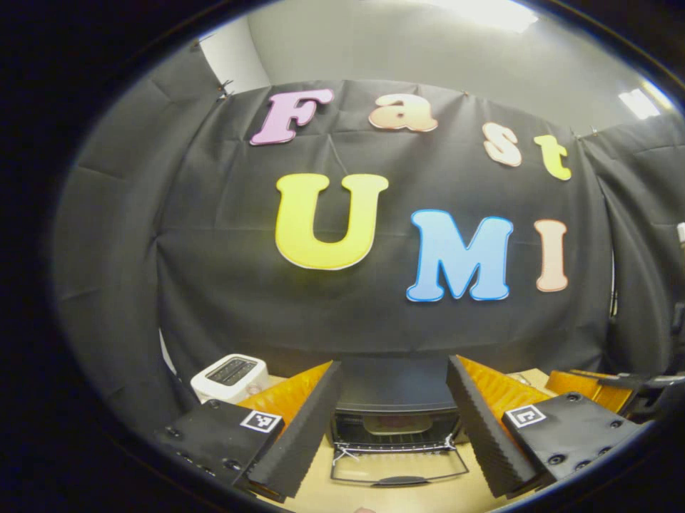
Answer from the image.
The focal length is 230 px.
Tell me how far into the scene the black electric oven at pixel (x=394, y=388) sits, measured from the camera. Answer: approx. 15.7 in
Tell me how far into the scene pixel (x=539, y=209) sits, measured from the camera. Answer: approx. 23.7 in
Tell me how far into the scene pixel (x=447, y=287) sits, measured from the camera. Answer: approx. 25.4 in
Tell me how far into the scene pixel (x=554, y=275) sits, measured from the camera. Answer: approx. 22.6 in
